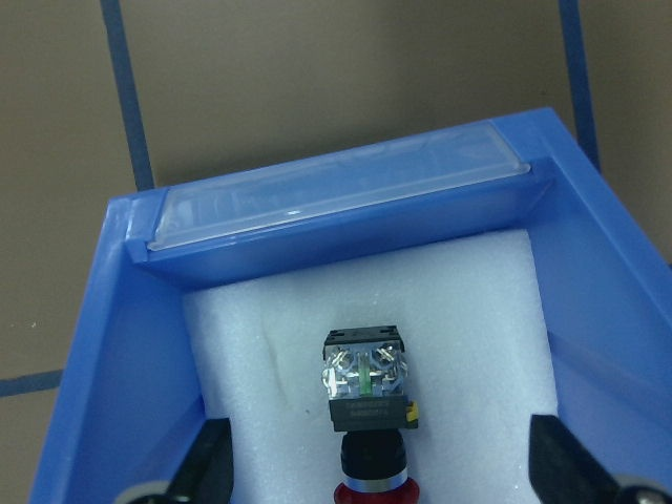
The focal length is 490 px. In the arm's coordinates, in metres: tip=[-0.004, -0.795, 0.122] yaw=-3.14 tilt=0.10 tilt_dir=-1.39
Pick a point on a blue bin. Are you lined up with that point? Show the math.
Blue bin: pixel (127, 420)
Where the gripper would land: (370, 385)
Offset right in the image ~ -0.091 m
Offset up in the image ~ -0.004 m
Image right, in the arm's axes = (cos(yaw), sin(yaw)) = (cos(-3.14), sin(-3.14)) = (-1.000, -0.002)
Image up, in the arm's axes = (-sin(yaw), cos(yaw)) = (0.002, -1.000)
Move = offset right * image right + offset up * image up = -0.091 * (-1.000, -0.002) + (-0.004) * (0.002, -1.000) = (0.091, 0.004) m
Goal = tip + move = (-0.004, -0.795) + (0.091, 0.004) = (0.087, -0.791) m
Length of the move = sqrt(0.091**2 + 0.004**2) = 0.091 m
Lined up (within 0.02 m)? 0.091 >= 0.02, so no
